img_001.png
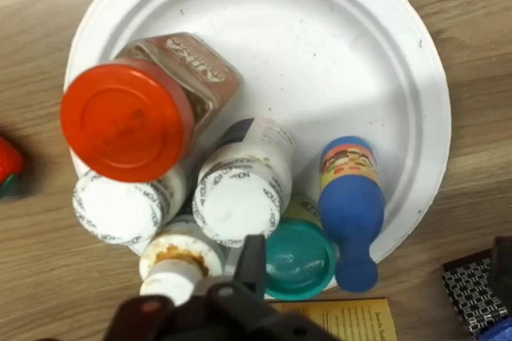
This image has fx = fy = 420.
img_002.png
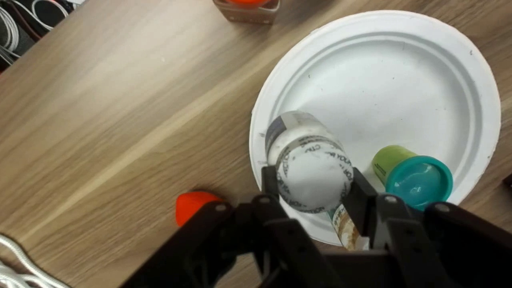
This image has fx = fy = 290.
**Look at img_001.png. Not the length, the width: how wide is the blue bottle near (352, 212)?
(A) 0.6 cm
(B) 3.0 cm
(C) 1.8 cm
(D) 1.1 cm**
B

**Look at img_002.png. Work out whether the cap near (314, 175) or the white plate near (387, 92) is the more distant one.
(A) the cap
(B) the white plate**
B

